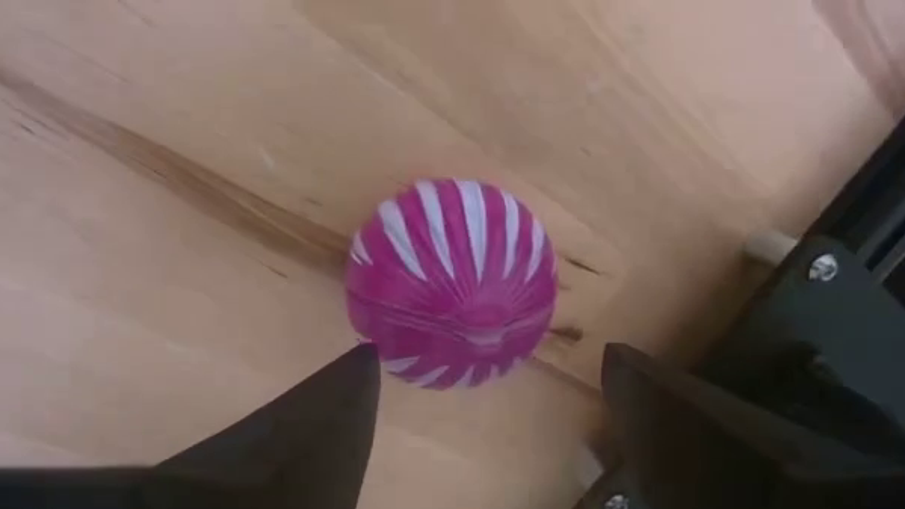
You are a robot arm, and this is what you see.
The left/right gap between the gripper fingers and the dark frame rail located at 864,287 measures 13.6 cm right.
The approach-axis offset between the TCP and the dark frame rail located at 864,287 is 6.4 cm.
